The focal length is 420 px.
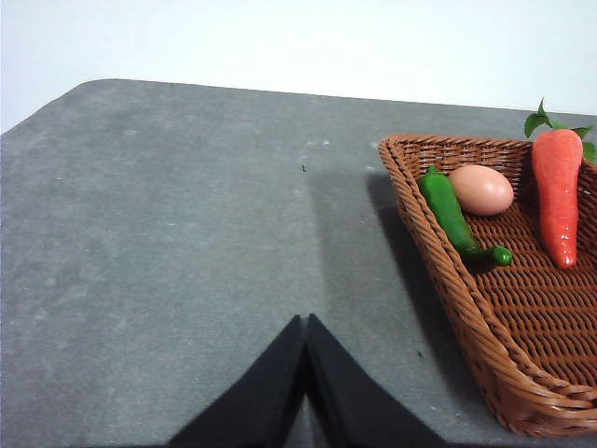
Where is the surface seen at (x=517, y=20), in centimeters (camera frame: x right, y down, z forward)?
(33.0, -31.9, 66.3)

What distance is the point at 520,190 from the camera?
422 millimetres

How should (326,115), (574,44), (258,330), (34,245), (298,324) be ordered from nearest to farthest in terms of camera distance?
(298,324) < (258,330) < (34,245) < (326,115) < (574,44)

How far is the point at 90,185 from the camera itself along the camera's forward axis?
408 millimetres

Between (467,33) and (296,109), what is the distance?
29.9 centimetres

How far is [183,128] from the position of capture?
21.49 inches

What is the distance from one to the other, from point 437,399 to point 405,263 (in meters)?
0.12

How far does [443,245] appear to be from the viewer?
0.843 feet

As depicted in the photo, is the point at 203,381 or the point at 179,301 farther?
the point at 179,301

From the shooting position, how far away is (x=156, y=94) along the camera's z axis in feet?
2.14

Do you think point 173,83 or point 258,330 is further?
point 173,83

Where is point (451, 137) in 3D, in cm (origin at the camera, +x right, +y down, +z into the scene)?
(14.2, -8.5, 41.6)

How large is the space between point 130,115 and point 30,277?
33.2cm

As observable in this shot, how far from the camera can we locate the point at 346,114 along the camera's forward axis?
643 millimetres

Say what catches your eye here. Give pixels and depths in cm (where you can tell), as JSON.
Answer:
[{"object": "basket", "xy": [448, 298]}, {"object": "green pepper", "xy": [455, 216], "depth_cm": 34.1}, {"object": "pinkish egg", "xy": [481, 189], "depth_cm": 37.2}, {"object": "red-orange carrot", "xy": [558, 195], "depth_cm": 35.4}]

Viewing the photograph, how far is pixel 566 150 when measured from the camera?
1.213 ft

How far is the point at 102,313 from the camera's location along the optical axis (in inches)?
10.80
